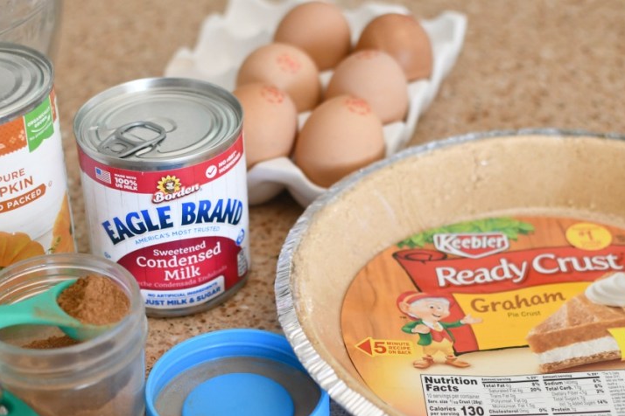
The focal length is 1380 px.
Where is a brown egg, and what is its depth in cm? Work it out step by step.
Position in the image: (338, 140)
Endpoints: (302, 171), (371, 110)
Size in the image = √((371 - 302)² + (171 - 110)²) = 92 px
Real size ≈ 4.6 cm
Distance from the camera = focal length × real size / size in the image = 1380 × 4.6 / 92 = 69.0 cm
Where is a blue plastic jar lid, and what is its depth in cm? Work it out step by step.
Position in the image: (235, 403)
Endpoints: (145, 396), (328, 410)
Size in the image = √((328 - 145)² + (410 - 396)²) = 184 px
Real size ≈ 7.7 cm
Distance from the camera = focal length × real size / size in the image = 1380 × 7.7 / 184 = 57.8 cm
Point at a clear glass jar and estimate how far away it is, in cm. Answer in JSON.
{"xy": [74, 370], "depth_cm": 53.7}
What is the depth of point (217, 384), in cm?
58.8
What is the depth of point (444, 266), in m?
0.664
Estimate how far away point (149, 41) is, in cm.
90.1
